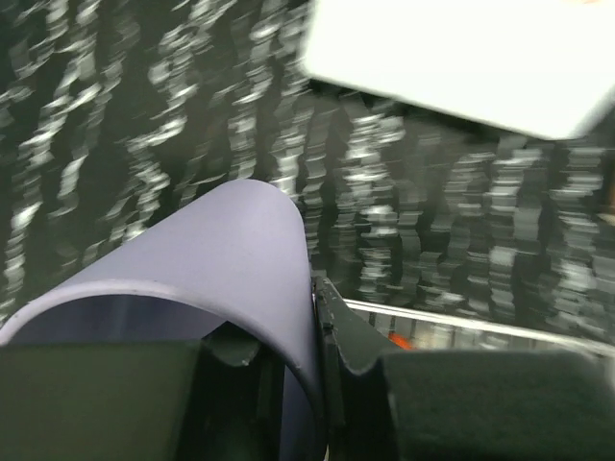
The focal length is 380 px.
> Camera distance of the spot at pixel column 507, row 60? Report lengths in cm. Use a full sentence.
Relative to the camera, the spot at pixel column 507, row 60 sits at a depth of 45.7 cm.
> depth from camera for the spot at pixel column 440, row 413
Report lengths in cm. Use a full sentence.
The distance between the lens and the spot at pixel column 440, row 413 is 3.1 cm.
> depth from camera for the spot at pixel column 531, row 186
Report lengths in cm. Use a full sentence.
In this image, the depth of the spot at pixel column 531, row 186 is roughly 54.0 cm.
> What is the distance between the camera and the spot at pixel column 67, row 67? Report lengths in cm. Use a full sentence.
The scene depth at the spot at pixel column 67, row 67 is 44.8 cm.
